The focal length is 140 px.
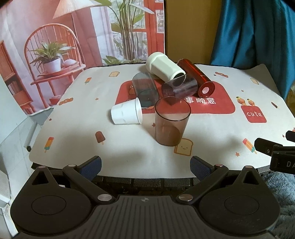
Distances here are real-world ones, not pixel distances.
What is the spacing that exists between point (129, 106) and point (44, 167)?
0.777 feet

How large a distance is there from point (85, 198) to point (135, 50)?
774 millimetres

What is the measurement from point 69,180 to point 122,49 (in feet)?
2.475

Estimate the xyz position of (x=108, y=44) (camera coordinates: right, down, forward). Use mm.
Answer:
(-199, -434, 637)

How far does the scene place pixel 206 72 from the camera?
1.615ft

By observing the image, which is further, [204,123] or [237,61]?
[237,61]

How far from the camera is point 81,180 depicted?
0.073m

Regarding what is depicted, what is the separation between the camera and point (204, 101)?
378 millimetres

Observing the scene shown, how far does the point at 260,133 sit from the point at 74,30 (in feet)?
2.948

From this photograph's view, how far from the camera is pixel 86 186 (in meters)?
0.067

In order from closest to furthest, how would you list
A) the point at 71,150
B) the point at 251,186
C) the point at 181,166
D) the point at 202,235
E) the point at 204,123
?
the point at 202,235 < the point at 251,186 < the point at 181,166 < the point at 71,150 < the point at 204,123

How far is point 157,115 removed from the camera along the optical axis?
23.6cm

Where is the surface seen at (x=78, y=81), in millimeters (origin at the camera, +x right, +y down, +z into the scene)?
(-282, -185, 513)

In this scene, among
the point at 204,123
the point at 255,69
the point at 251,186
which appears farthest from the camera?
the point at 255,69

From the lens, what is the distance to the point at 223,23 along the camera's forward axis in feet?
1.219

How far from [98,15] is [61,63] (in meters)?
0.351

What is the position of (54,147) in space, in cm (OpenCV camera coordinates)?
(-23.8, 6.0, 29.9)

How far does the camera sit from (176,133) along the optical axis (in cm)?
25.2

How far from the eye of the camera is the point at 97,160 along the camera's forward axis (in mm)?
123

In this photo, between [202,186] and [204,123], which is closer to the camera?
[202,186]

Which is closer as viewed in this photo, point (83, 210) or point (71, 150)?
point (83, 210)

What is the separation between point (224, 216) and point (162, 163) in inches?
8.97

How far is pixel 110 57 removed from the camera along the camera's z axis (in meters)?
0.697
